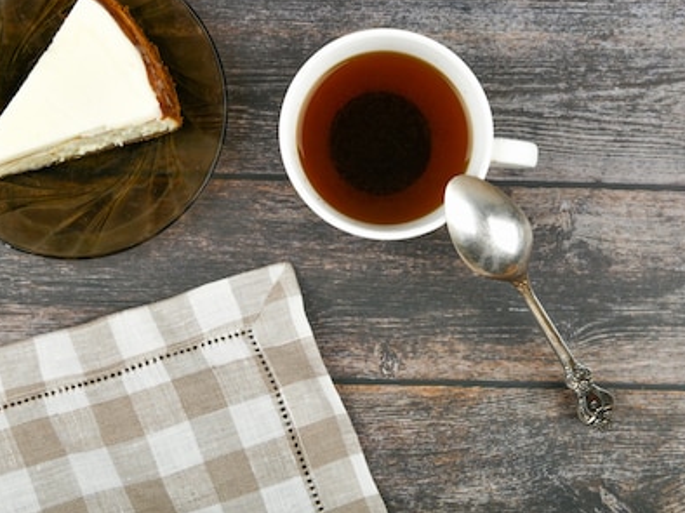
> How wide is the white cup where the fingers would close on it? Report lengths in cm. A rough figure will do.
Approx. 9 cm
> How much distance separates the camera from the white cup? Report lengths in cm. A rough figure will do.
Approx. 61 cm
> What is the depth value of the dark brown glass plate? Report lengths in cm. A rough figure will do.
Approx. 63 cm
> Longest side of the ornate spoon handle at pixel (x=574, y=371) — how long? Report lengths in cm. A rough figure will do.
Approx. 8 cm
